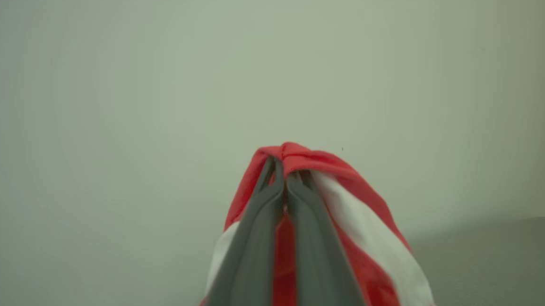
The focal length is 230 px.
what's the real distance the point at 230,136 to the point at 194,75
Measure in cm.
Approximately 12.3 centimeters

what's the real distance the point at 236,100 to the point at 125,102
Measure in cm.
Approximately 18.7 centimeters

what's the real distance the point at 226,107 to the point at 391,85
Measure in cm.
Approximately 34.7 centimeters

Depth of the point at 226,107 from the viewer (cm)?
Approximately 42.0 centimeters

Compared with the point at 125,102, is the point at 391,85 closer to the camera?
Nope

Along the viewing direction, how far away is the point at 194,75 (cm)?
Approximately 40.0 centimeters

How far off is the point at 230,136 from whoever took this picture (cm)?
Approximately 42.7 centimeters

